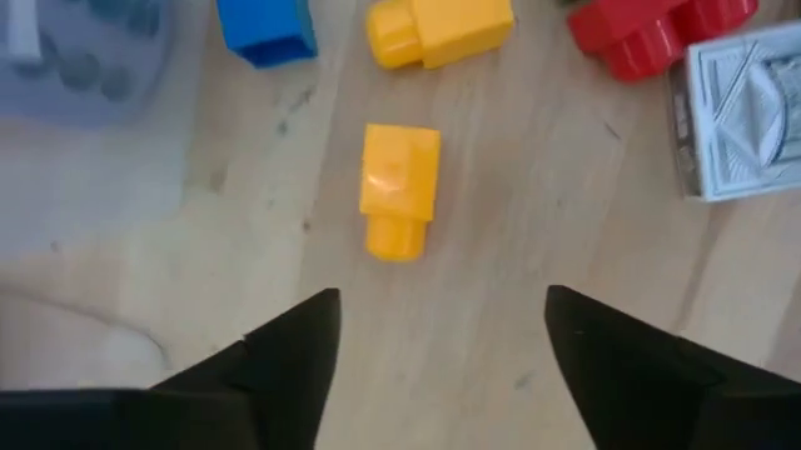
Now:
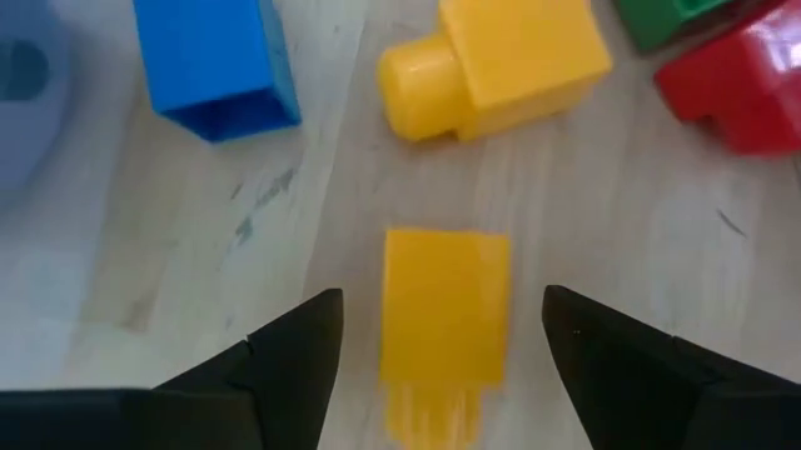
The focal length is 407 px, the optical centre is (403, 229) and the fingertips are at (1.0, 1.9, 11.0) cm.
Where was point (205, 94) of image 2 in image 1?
[257, 37]
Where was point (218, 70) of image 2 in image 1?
[264, 22]
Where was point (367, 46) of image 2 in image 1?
out of view
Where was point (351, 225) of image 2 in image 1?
[350, 126]
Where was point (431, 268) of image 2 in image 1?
[390, 148]
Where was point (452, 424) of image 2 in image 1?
[405, 239]
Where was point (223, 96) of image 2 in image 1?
[267, 39]
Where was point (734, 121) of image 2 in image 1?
[608, 57]
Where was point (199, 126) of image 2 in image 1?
[252, 57]
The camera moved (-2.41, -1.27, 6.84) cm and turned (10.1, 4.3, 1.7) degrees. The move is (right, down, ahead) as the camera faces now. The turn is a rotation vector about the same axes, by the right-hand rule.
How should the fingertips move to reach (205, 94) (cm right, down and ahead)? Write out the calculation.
Match in image 1: (257, 37)
Lens distortion: small, but there's too little parallax to triangulate reliably
Depth by eye ~ 9.8 cm
Right of the camera = (x - centre x) * depth / focal length = (205 - 403) * 9.8 / 407 = -4.8 cm
Down from the camera = (y - centre y) * depth / focal length = (94 - 229) * 9.8 / 407 = -3.3 cm
Offset = (right, down, depth) - fingertips = (-4.8, -3.3, 9.8) - (1.0, 1.9, 11.0) = (-5.8, -5.2, -1.2) cm
Would the fingertips close on that exact spot? no
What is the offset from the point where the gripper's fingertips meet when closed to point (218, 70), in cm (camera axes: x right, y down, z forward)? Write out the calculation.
Match in image 1: (264, 22)
Lens distortion: small, but there's too little parallax to triangulate reliably
Depth by eye ~ 9.8 cm
Right of the camera = (x - centre x) * depth / focal length = (218 - 403) * 9.8 / 407 = -4.5 cm
Down from the camera = (y - centre y) * depth / focal length = (70 - 229) * 9.8 / 407 = -3.8 cm
Offset = (right, down, depth) - fingertips = (-4.5, -3.8, 9.8) - (1.0, 1.9, 11.0) = (-5.5, -5.7, -1.2) cm
Would the fingertips close on that exact spot? no
